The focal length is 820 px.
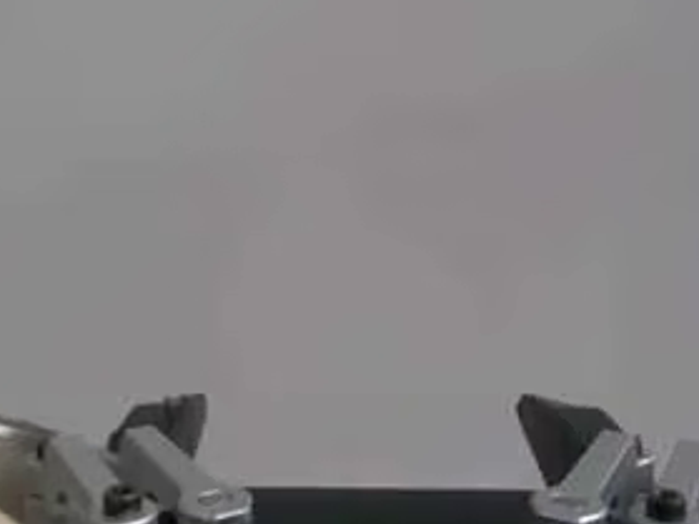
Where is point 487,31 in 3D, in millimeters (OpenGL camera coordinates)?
(88, 149, -523)

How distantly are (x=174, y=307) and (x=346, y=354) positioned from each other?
0.160 meters

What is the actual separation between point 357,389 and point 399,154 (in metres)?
0.165

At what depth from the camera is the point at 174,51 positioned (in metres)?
0.641

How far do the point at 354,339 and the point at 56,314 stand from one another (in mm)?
288

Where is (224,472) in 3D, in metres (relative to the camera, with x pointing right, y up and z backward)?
(-0.094, -0.156, -0.620)

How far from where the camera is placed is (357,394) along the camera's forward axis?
1.872ft

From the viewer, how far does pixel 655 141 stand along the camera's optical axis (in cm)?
48.3

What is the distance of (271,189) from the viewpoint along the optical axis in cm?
61.5

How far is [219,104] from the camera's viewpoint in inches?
25.01

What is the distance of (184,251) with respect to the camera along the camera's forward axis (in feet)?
2.133

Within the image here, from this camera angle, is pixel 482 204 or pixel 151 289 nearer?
pixel 482 204

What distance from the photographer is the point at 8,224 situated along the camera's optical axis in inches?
28.18

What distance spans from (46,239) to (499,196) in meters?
0.401

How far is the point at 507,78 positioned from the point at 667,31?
0.334 ft

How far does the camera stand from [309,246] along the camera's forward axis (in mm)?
597

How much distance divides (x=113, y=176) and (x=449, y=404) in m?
0.337

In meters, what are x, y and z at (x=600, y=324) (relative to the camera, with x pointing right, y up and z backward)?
(0.149, -0.037, -0.495)

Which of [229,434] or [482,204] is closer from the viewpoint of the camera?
[482,204]

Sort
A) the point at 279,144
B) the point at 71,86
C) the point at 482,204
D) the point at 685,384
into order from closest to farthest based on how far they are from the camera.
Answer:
1. the point at 685,384
2. the point at 482,204
3. the point at 279,144
4. the point at 71,86

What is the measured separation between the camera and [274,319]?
1.996 feet

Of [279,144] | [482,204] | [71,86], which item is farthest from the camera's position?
[71,86]

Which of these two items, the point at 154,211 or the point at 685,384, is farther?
the point at 154,211
